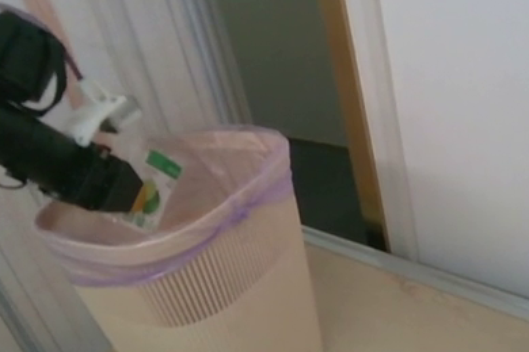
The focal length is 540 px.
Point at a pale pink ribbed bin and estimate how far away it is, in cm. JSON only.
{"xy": [202, 303], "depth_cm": 52.7}
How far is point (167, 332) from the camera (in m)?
0.538
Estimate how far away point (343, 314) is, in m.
0.786
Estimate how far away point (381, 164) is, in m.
0.902
